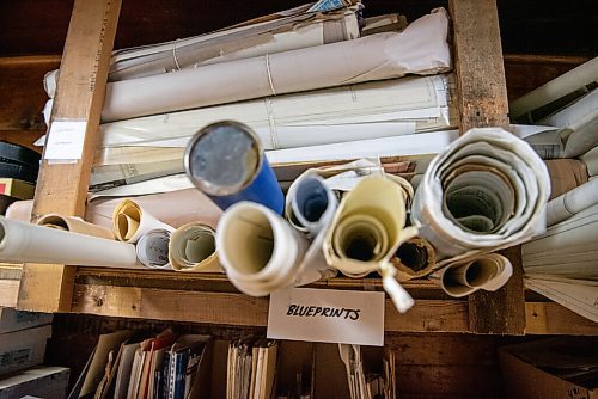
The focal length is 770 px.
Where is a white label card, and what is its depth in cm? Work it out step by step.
Position in the image: (327, 315)
Edges: (268, 313), (383, 319)
Size in pixels = sqrt((383 - 268)^2 + (319 - 313)^2) = 115 px
Actual size: about 18.3 cm
Depth = focal length * actual size / size in pixels = 770 * 18.3 / 115 = 122.5 cm
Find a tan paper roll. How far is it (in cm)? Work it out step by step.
Position in the image: (74, 226)
Edges: (40, 218), (113, 234)
Size in pixels = sqrt((113 - 40)^2 + (234 - 218)^2) = 75 px
Actual size: about 11.0 cm
Depth = focal length * actual size / size in pixels = 770 * 11.0 / 75 = 112.9 cm
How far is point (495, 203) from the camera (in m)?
1.010
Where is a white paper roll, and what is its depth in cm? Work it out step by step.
Position in the image: (258, 249)
Edges: (227, 208), (287, 284)
Size in pixels = sqrt((287 - 227)^2 + (284 - 208)^2) = 97 px
Actual size: about 10.7 cm
Depth = focal length * actual size / size in pixels = 770 * 10.7 / 97 = 84.9 cm
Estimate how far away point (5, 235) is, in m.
0.907
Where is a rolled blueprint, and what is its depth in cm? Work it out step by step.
Position in the image: (288, 71)
Edges: (104, 104), (446, 42)
Size in pixels = sqrt((446 - 104)^2 + (104 - 42)^2) = 348 px
Actual size: about 59.3 cm
Depth = focal length * actual size / size in pixels = 770 * 59.3 / 348 = 131.2 cm
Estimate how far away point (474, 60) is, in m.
1.236
